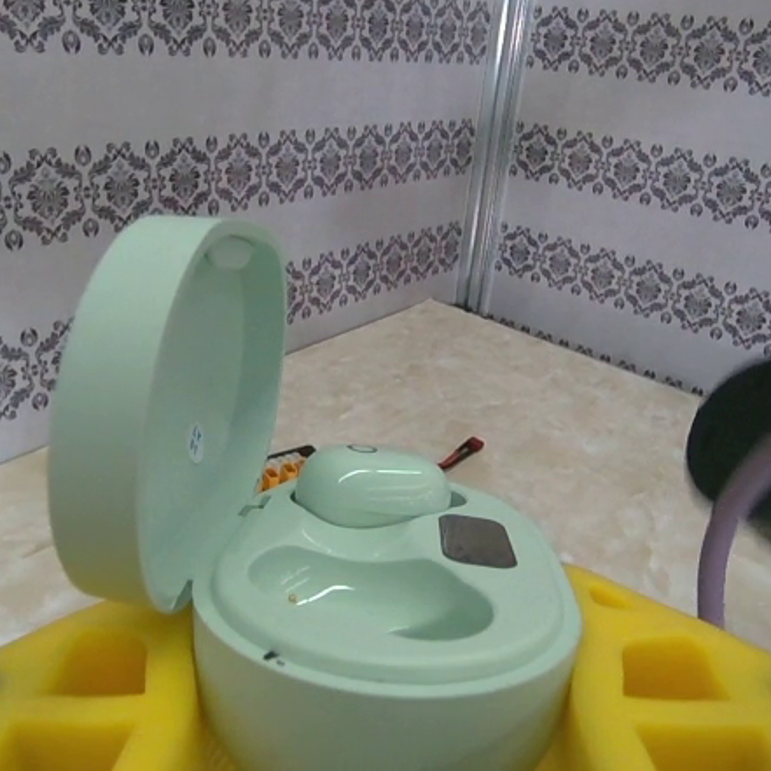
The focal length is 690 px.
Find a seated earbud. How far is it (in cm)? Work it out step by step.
Position in the image: (364, 485)
Edge pixels: (296, 486), (448, 486)
Size in pixels = 448 - 296 = 152 px
True size ~ 2.0 cm
Depth = focal length * true size / size in pixels = 690 * 2.0 / 152 = 9.1 cm
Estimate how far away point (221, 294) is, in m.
0.085
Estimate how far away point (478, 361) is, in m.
0.783
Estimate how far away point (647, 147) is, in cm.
78.7
